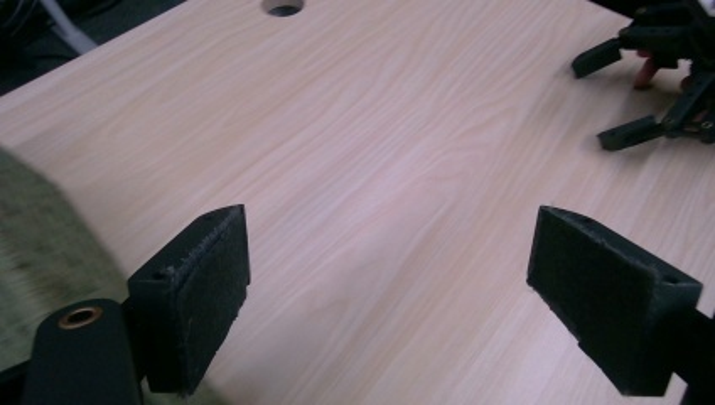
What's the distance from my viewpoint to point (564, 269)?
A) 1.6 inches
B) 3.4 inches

B) 3.4 inches

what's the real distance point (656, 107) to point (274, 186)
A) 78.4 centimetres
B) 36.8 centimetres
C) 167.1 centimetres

B) 36.8 centimetres

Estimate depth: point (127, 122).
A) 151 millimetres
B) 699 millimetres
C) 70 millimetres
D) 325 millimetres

D) 325 millimetres

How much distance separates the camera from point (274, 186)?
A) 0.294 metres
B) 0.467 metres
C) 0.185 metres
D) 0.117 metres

A) 0.294 metres

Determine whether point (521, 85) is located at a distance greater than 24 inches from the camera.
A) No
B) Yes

A) No

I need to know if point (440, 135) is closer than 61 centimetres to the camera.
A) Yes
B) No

A) Yes

